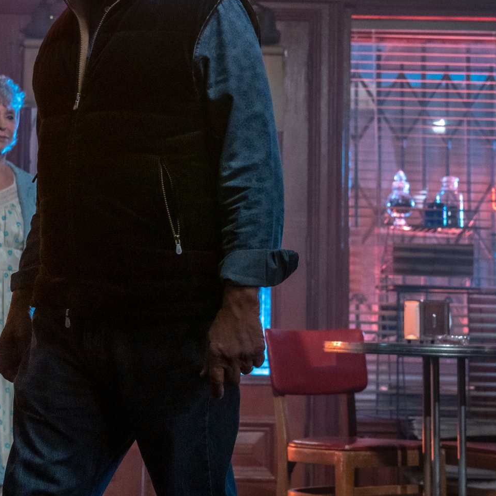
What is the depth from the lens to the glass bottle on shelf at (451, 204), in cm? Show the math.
Edges: (450, 175), (449, 226)
Real size across the line of sight ≈ 26.3 cm
Apparent size = √((450 − 449)² + (226 − 175)²) = 51 px
Focal length ≈ 1020 px
Distance = focal length × real size / apparent size = 1020 × 26.3 / 51 = 526.0 cm
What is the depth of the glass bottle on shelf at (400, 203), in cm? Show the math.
Edges: (405, 175), (393, 225)
Real size across the line of sight ≈ 26.4 cm
Apparent size = √((405 − 393)² + (225 − 175)²) = 51 px
Distance = focal length × real size / apparent size = 1020 × 26.4 / 51 = 528.0 cm
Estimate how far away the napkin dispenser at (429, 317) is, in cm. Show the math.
Edges: (403, 320), (450, 320)
Real size across the line of sight ≈ 18.7 cm
Apparent size = 450 − 403 = 47 px
Distance = focal length × real size / apparent size = 1020 × 18.7 / 47 = 405.8 cm
